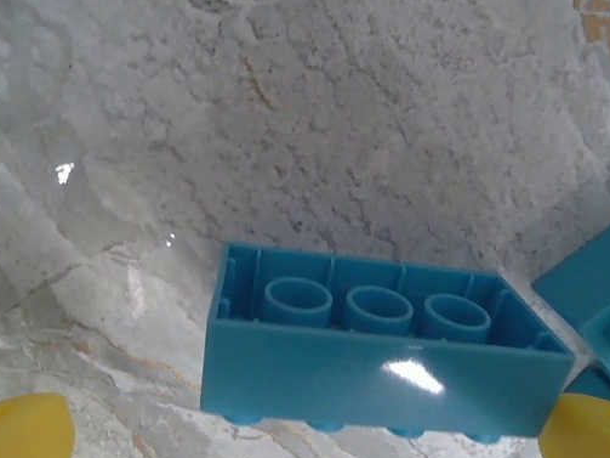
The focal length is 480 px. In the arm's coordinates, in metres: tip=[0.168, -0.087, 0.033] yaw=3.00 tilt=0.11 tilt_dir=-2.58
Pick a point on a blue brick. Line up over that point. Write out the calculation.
Blue brick: at (383, 363)
Spot straight below the gripper: (296, 349)
Error right in the image ≈ 0.013 m
Error up in the image ≈ 0.018 m, after correcting for the viewing angle (in raw pixels, the point is below the landing spot)
Image right, in the arm's axes = (cos(yaw), sin(yaw)) = (cos(3.00), sin(3.00)) = (-0.990, 0.141)
Image up, in the arm's axes = (-sin(yaw), cos(yaw)) = (-0.141, -0.990)
Move = error right × image right + error up × image up = 0.013 × (-0.990, 0.141) + 0.018 × (-0.141, -0.990) = (-0.015, -0.016) m
Goal = tip + move = (0.168, -0.087) + (-0.015, -0.016) = (0.153, -0.103) m
Distance to move = √((-0.015)² + (-0.016)²) = 0.022 m
Lined up to begin with (within 0.02 m)? 0.022 ≥ 0.02, so no
